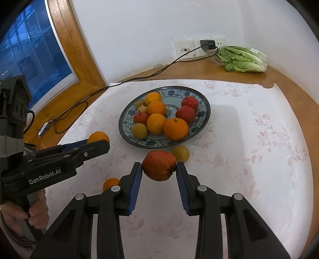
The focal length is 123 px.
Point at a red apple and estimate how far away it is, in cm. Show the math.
Pixel: (159, 168)
Endpoints: (156, 181), (161, 150)
Span in pixels = sqrt((161 - 156)**2 + (181 - 150)**2) = 31 px
True span ~ 3.0 cm
Distance = focal length * true span / span in pixels = 123 * 3.0 / 31 = 11.9 cm
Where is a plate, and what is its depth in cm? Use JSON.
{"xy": [206, 111], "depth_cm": 19.9}
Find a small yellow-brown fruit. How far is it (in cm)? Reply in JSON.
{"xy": [181, 153], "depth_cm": 15.7}
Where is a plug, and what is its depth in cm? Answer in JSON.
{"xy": [207, 44], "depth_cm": 35.9}
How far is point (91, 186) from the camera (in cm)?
17.3
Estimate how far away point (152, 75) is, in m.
0.414
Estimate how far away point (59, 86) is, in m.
0.461
